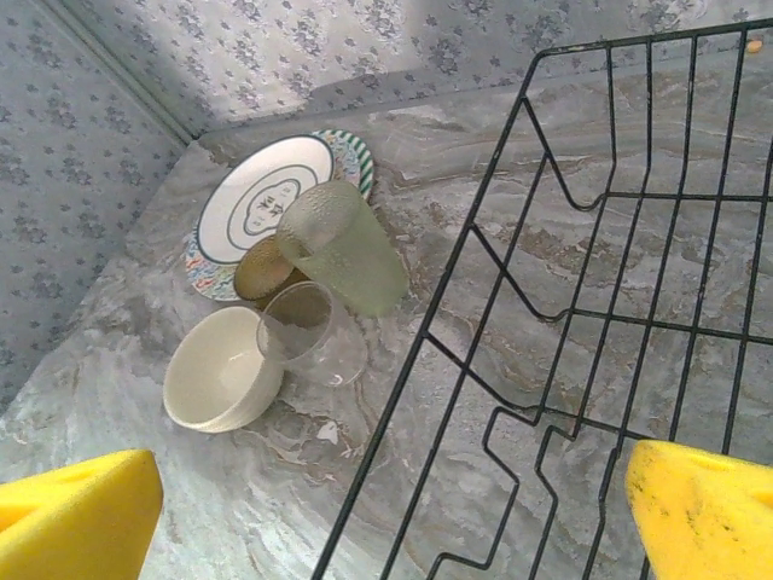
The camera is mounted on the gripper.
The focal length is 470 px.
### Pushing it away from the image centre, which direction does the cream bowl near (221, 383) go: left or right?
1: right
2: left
2: left

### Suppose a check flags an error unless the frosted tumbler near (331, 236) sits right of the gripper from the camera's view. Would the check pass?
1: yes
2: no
2: no

